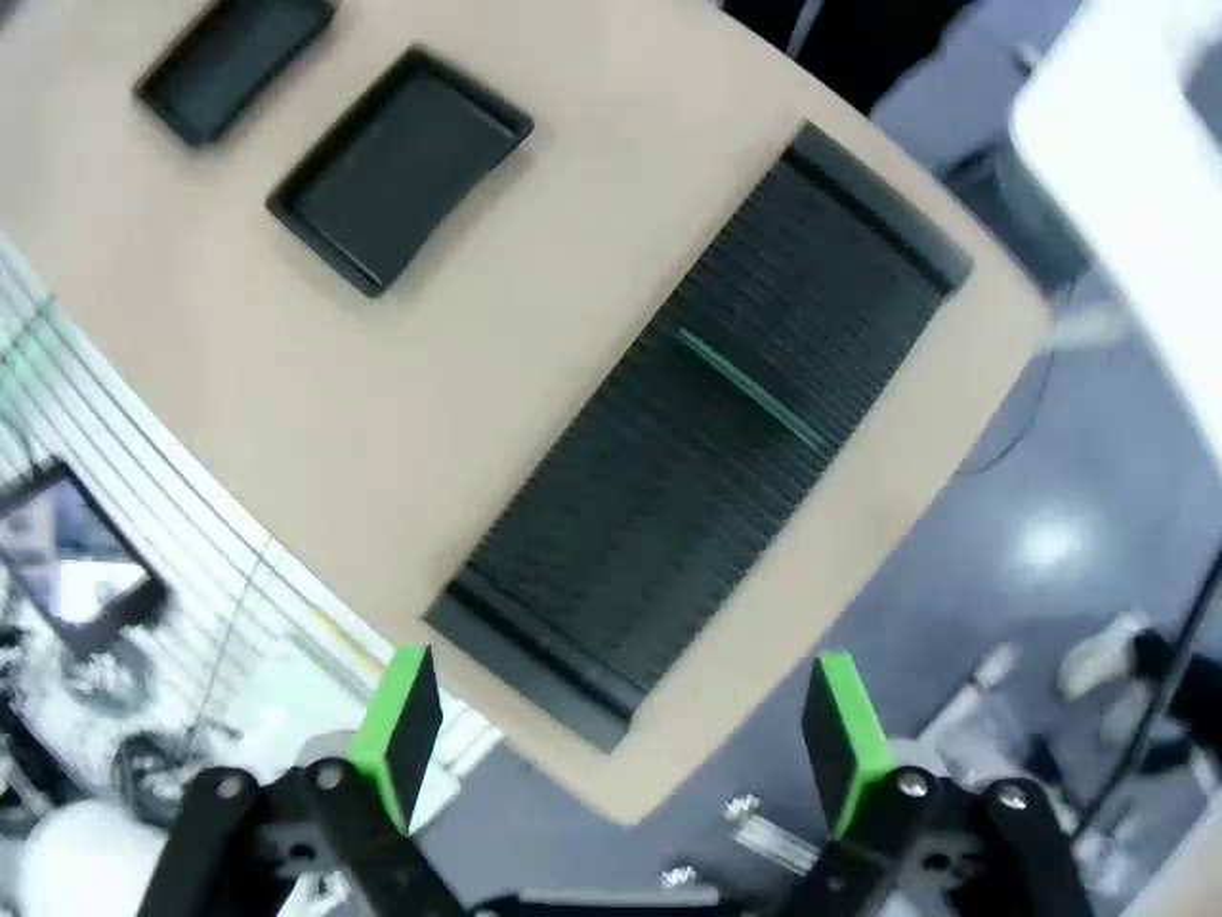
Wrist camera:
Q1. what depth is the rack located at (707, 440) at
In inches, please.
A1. 19.9 inches or so.

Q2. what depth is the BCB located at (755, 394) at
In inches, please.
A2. 19.9 inches or so.

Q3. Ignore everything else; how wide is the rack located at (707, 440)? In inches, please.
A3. Looks like 6.8 inches.

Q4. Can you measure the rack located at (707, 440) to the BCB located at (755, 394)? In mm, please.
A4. Looks like 51 millimeters.

